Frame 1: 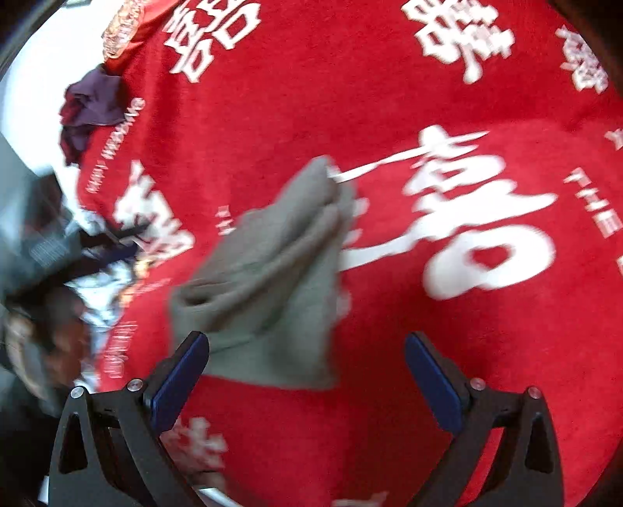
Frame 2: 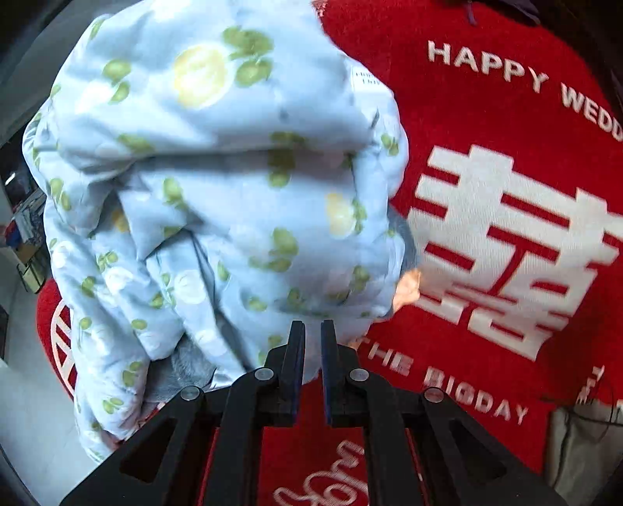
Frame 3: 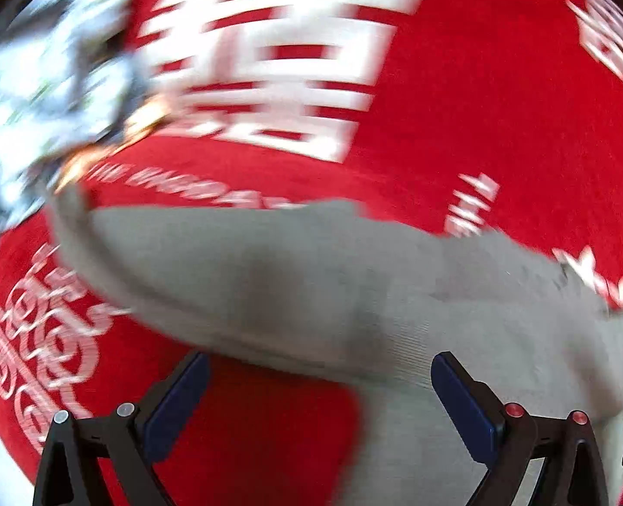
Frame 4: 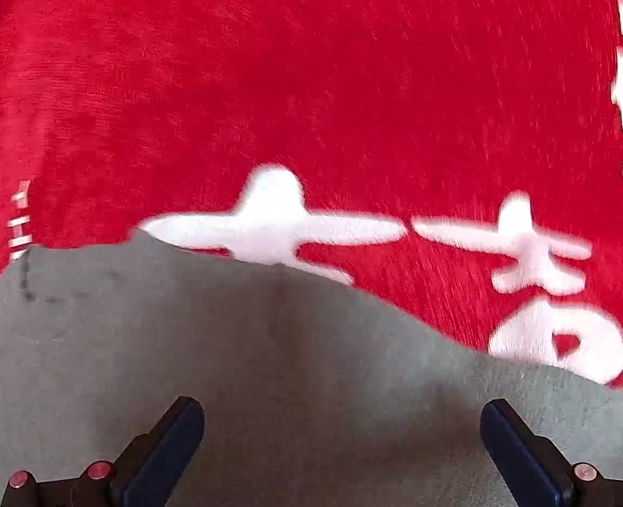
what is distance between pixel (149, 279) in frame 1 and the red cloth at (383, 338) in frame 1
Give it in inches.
30 inches
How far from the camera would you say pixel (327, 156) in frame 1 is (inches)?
15 inches
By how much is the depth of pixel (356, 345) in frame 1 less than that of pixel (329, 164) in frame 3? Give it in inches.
6 inches
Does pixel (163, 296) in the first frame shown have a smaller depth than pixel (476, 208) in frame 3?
no
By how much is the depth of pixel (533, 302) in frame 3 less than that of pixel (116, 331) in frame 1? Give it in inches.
16 inches
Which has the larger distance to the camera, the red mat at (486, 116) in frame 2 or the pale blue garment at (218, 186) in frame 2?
the red mat
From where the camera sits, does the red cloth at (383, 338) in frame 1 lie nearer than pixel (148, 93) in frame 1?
yes
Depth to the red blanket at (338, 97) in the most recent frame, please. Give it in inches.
8 inches
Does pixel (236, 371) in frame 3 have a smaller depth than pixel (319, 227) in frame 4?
yes
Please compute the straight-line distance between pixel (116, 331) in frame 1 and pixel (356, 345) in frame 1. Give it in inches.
32 inches
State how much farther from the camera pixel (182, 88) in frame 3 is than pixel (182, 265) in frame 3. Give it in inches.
4 inches
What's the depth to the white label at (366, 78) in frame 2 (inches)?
9 inches
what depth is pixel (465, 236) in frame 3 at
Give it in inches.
11 inches
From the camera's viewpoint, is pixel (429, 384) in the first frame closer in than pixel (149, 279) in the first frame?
yes
